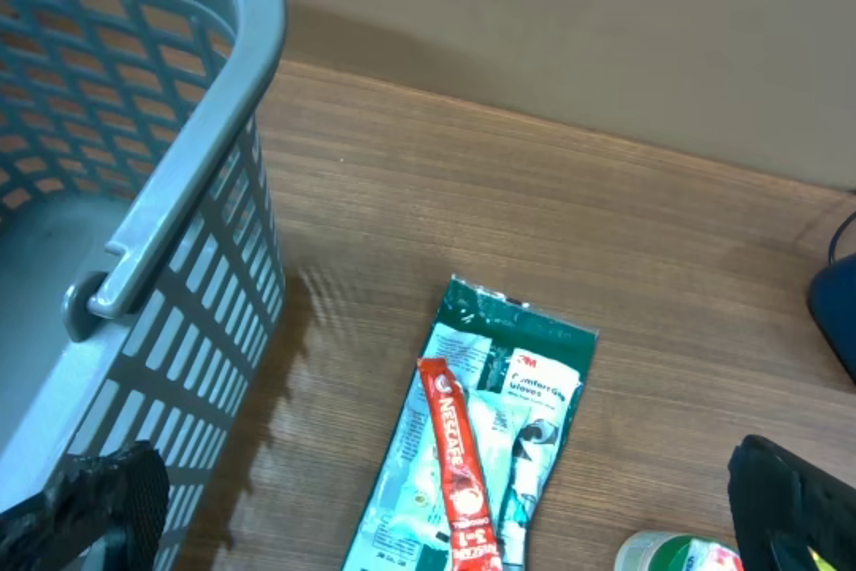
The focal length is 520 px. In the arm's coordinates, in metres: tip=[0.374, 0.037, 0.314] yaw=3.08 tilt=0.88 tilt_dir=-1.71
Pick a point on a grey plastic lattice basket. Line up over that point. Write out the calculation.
Grey plastic lattice basket: pixel (119, 270)
Spot straight below the gripper: (417, 502)
Offset right in the picture ≈ -0.101 m
Offset up in the picture ≈ 0.060 m
Picture right, in the arm's axes = (cos(yaw), sin(yaw)) = (cos(3.08), sin(3.08)) = (-0.998, 0.062)
Picture up, in the arm's axes = (-sin(yaw), cos(yaw)) = (-0.062, -0.998)
Move = offset right × picture right + offset up × picture up = -0.101 × (-0.998, 0.062) + 0.060 × (-0.062, -0.998) = (0.097, -0.066) m
New position = tip + move = (0.374, 0.037) + (0.097, -0.066) = (0.471, -0.029) m
Distance to move = √(0.097² + (-0.066)²) = 0.117 m
Already lined up (within 0.02 m)? 0.117 ≥ 0.02, so no
